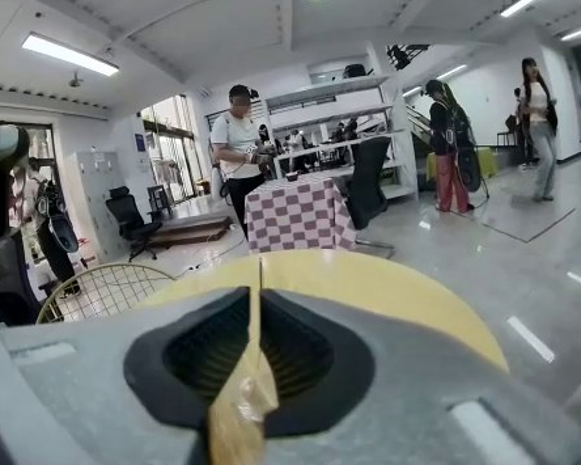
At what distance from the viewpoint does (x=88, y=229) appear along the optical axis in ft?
7.24

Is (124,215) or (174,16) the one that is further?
(124,215)

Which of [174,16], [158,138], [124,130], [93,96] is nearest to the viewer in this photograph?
[174,16]

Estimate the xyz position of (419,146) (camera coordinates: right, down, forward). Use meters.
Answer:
(4.000, -2.394, 5.254)

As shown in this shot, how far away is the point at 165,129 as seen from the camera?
12.668ft

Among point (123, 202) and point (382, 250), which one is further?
point (123, 202)

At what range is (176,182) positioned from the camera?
14.671ft

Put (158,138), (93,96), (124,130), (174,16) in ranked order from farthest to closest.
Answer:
(158,138) → (124,130) → (93,96) → (174,16)

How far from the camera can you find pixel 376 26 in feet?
7.27

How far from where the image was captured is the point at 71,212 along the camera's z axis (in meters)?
2.08

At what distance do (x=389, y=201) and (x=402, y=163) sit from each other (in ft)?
2.08

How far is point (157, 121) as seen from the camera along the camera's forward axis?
3710mm

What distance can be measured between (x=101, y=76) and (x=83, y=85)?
1.360 ft

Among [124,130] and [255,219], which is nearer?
[255,219]

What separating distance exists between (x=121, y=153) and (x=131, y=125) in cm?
93.8

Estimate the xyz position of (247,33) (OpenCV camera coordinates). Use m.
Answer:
(-0.494, -2.841, 1.924)

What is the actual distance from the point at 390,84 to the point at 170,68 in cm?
363.6

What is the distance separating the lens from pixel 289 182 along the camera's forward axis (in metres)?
1.52

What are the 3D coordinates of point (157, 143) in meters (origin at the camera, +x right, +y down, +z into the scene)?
(-3.294, -2.148, 3.879)

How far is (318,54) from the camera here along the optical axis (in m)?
2.53

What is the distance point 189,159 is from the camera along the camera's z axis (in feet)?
14.79

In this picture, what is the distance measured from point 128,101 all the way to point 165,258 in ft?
10.86

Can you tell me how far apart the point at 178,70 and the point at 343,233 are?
363.2 cm
